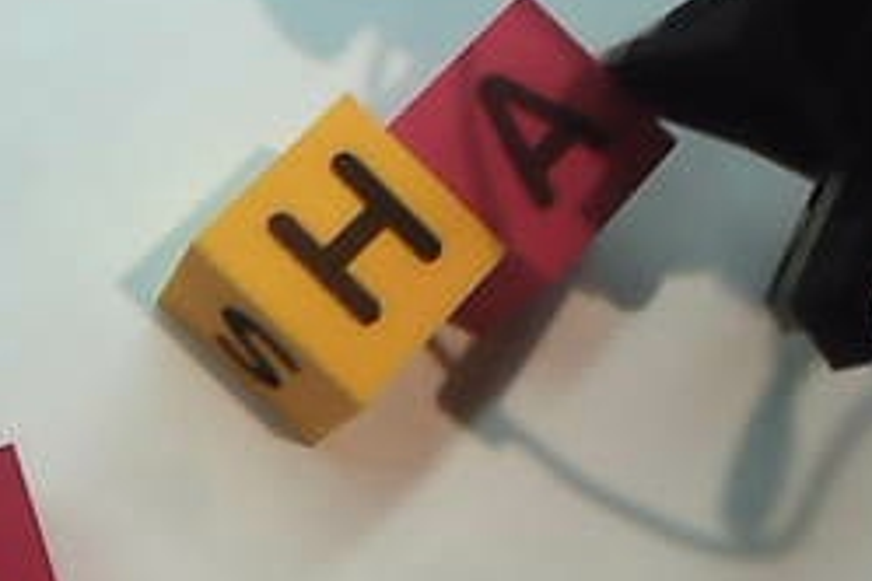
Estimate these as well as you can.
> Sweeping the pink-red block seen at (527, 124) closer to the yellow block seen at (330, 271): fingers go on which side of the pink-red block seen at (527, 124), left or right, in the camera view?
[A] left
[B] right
B
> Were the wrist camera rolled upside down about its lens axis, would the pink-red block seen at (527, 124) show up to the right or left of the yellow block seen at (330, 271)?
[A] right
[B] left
B
